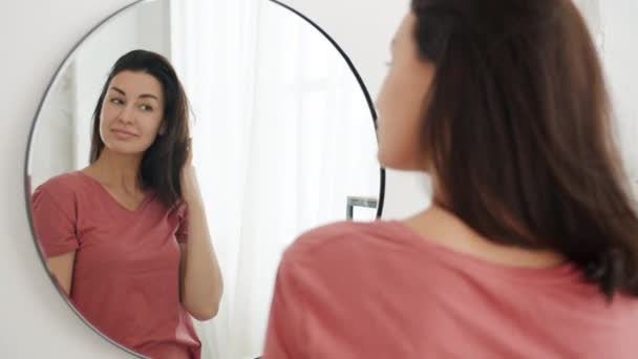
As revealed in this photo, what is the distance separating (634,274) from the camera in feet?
2.17

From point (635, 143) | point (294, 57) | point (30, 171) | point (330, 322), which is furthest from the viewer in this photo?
point (635, 143)

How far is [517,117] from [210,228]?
0.65m

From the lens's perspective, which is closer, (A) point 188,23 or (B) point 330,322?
(B) point 330,322

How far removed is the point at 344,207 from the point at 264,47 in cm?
36

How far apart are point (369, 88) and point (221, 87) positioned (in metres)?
0.33

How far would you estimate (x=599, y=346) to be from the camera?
2.02ft

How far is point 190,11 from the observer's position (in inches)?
42.3

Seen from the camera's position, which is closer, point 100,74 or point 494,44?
point 494,44

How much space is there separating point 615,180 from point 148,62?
758 mm

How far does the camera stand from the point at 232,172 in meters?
1.12

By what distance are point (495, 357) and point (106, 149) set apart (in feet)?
2.40

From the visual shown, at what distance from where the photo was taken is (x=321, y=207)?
1.20m

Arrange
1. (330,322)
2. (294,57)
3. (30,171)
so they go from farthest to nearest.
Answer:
(294,57) → (30,171) → (330,322)

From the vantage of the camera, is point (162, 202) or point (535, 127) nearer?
point (535, 127)

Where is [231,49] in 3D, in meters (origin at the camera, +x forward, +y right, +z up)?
(1.11, -0.16, 0.24)

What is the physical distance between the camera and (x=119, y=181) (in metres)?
1.04

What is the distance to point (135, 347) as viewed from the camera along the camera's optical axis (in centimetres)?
104

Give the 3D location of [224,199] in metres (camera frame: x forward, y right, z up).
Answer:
(1.10, -0.18, -0.04)

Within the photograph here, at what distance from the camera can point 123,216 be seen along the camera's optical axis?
1029 mm

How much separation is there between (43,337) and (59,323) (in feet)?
0.11

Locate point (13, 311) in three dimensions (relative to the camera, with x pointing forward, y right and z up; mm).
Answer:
(987, -506, -218)

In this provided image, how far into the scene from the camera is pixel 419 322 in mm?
558
